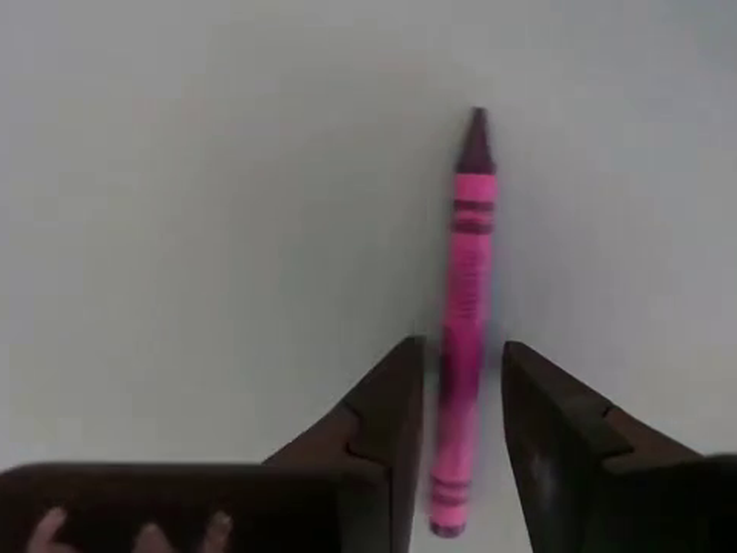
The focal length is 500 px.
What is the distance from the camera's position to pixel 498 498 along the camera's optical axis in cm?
11.3

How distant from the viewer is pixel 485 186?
9.6 centimetres

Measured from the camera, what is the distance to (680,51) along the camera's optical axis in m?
0.10

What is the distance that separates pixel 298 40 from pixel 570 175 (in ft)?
0.20

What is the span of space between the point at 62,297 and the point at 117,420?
27mm

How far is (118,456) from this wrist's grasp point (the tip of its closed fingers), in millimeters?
74

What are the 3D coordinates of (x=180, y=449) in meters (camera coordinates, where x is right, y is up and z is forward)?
(-0.040, -0.037, 0.109)

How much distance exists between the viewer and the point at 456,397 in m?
0.10

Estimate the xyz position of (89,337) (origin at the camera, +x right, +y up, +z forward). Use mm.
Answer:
(-55, -12, 104)

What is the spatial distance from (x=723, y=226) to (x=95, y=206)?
129mm

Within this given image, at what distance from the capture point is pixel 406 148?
3.86 inches

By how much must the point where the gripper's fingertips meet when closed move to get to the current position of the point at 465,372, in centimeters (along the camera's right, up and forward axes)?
(0.1, -0.1, -0.5)

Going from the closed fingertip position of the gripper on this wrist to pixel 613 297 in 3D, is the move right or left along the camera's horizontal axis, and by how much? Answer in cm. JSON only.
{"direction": "right", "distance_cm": 3.4}

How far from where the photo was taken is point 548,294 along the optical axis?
0.10 m

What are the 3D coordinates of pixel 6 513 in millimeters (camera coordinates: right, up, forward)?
(-28, -18, 41)

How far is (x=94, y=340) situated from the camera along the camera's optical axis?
10.4 cm

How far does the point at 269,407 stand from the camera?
10.8 cm

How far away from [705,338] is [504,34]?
0.262 ft

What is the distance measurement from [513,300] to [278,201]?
5.2 cm

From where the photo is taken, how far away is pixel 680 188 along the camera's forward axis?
0.330 ft

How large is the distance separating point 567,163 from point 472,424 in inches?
2.29

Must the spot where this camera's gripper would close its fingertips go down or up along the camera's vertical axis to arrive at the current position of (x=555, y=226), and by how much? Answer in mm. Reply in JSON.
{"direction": "up", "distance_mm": 29}
